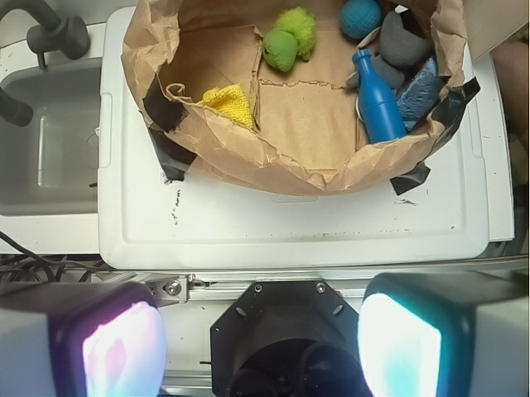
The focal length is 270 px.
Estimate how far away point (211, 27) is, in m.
0.288
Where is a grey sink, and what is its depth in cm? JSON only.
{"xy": [40, 148], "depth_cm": 33.0}
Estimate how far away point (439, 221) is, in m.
0.270
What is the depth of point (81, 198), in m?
0.316
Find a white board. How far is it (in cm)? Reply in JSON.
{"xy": [291, 224], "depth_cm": 27.3}
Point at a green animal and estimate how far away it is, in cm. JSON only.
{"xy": [289, 41], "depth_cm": 25.4}
